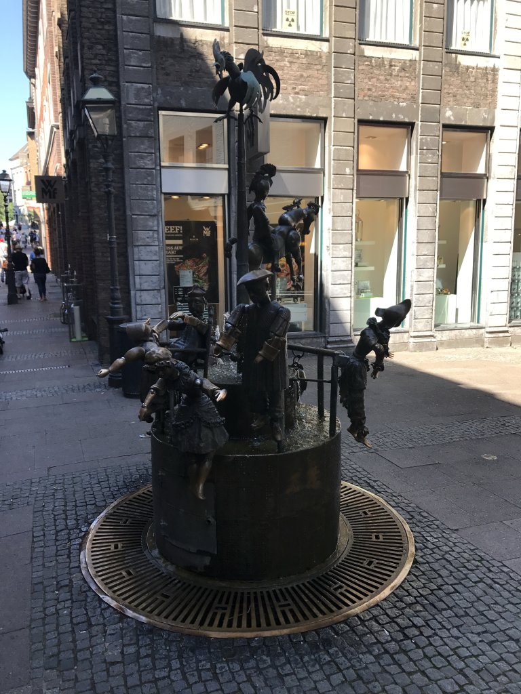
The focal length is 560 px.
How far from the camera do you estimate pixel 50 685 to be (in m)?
3.38

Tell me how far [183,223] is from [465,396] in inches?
272

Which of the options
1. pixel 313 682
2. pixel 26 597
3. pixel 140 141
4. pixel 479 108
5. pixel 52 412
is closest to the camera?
pixel 313 682

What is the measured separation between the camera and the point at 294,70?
1240 cm

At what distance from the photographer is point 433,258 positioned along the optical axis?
1409cm

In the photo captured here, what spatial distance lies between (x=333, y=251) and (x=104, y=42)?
6.53 meters

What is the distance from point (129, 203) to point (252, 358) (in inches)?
321

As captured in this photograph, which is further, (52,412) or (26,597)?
(52,412)

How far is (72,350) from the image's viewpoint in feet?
47.2

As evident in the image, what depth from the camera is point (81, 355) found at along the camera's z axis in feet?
44.7

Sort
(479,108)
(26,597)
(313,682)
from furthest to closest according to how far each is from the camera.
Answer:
(479,108)
(26,597)
(313,682)

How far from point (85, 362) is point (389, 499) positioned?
8.84 m

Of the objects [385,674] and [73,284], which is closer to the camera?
[385,674]

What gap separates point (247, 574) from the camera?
175 inches

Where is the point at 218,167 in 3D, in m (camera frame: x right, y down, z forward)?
(-0.93, -3.95, 12.30)

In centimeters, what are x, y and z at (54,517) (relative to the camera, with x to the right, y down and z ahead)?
(-202, 168, 550)

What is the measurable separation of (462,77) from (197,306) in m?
11.4

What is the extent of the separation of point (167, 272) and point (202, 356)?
289 inches

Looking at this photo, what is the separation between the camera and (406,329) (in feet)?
47.1

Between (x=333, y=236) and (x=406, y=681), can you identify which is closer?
(x=406, y=681)

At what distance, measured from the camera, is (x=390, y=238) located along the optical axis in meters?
14.3

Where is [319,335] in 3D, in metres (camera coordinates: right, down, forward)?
(1.41, -0.29, 13.51)

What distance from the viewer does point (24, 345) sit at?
1505cm
